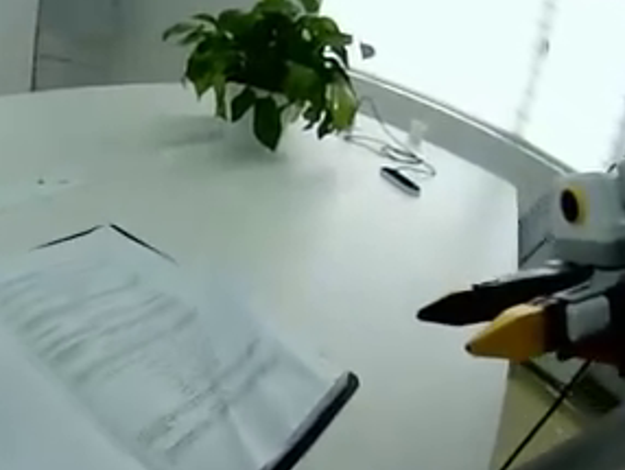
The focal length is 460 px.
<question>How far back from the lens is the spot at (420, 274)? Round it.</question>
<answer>64 centimeters</answer>
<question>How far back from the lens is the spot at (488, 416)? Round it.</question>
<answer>41 centimeters</answer>
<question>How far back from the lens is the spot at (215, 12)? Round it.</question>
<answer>258 centimeters</answer>
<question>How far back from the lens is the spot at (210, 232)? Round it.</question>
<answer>55 centimeters</answer>
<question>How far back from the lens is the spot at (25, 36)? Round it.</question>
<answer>237 centimeters</answer>
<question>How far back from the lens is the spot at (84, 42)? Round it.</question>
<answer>294 centimeters</answer>
